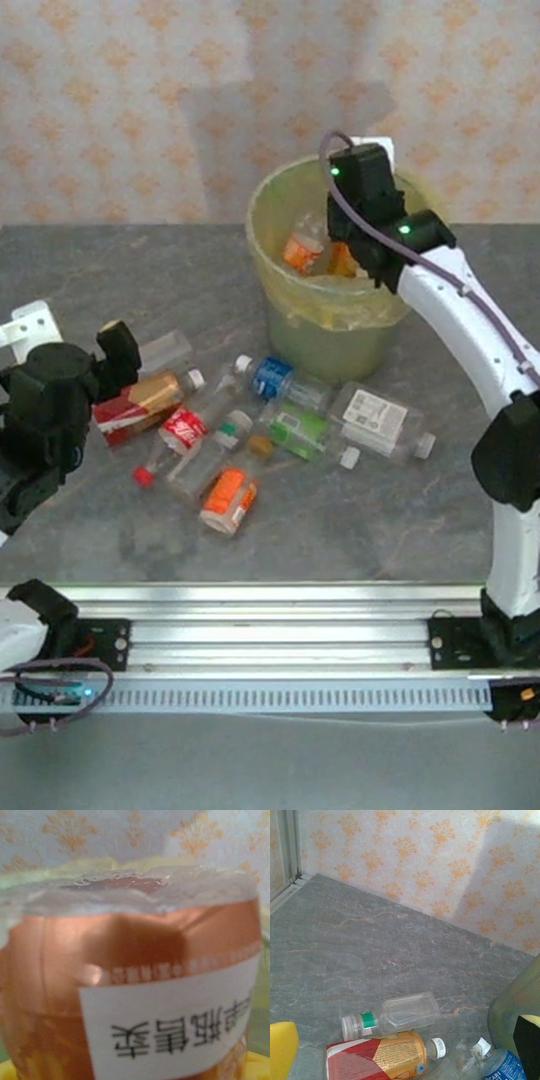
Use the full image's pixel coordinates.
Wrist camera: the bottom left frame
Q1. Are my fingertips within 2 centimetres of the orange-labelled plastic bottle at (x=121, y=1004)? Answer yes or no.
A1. No.

